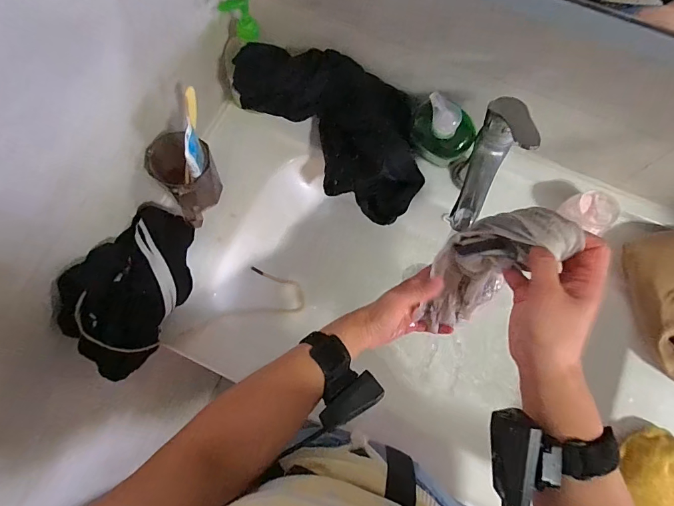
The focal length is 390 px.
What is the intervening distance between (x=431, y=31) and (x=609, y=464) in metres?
0.469

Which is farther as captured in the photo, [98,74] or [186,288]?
[186,288]

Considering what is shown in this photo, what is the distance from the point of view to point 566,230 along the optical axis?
0.337 metres

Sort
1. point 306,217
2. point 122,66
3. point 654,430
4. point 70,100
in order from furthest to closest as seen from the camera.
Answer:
point 306,217, point 654,430, point 122,66, point 70,100

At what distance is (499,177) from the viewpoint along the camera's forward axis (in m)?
0.604

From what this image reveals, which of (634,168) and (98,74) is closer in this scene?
(98,74)

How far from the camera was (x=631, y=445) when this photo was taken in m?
0.468

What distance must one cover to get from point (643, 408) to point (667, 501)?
107 millimetres

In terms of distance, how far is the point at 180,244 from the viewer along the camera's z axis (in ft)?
1.696

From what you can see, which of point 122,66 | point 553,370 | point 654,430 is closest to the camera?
point 553,370

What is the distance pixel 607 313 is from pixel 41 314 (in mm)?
725

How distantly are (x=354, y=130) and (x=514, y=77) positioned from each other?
0.680ft

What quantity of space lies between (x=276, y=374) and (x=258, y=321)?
230mm

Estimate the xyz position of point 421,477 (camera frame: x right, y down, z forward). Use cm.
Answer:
(9.0, 23.7, 41.3)

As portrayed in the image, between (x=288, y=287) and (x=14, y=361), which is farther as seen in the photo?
(x=288, y=287)

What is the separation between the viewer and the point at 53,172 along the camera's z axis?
0.389m

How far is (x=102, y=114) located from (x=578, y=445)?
53.8 cm

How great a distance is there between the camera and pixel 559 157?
57.3cm

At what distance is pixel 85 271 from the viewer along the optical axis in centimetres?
47.5

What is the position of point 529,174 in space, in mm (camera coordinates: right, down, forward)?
(300, -122, 610)

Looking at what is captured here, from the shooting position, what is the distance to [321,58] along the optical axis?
0.523 meters

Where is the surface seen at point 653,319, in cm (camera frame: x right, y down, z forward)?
(40.2, 8.4, 49.6)

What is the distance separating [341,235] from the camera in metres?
0.676
